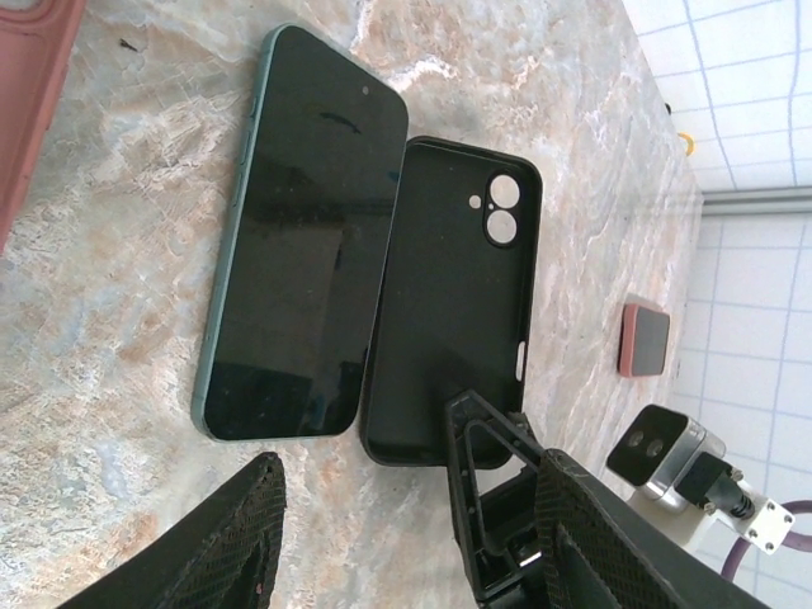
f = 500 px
Q1. Relative to the salmon-pink cased phone, does the gripper go away from or toward it when sliding slightly right in the camera's view?
A1. away from

Q2. To blur out the salmon-pink cased phone for privacy, which half of the image should I blur, left or right?
A2. left

